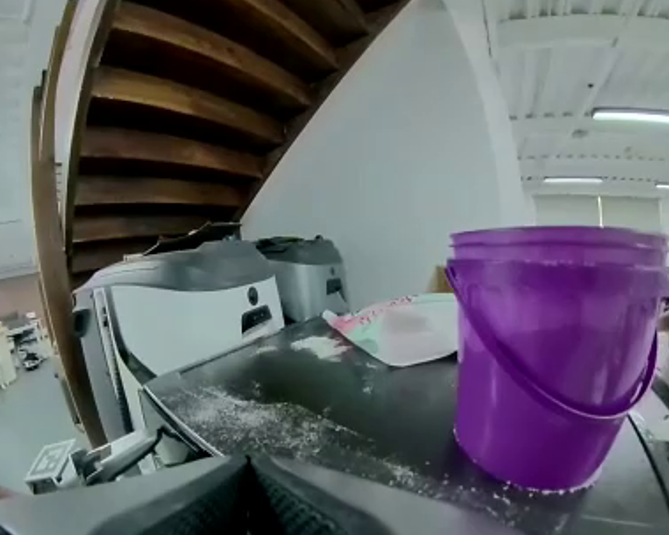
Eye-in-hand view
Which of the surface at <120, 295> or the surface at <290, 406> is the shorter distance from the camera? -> The surface at <290, 406>
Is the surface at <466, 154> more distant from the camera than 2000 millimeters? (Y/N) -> N
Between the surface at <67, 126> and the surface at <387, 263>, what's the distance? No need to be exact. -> ~1602 millimeters
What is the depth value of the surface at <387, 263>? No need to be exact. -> ~1435 millimeters
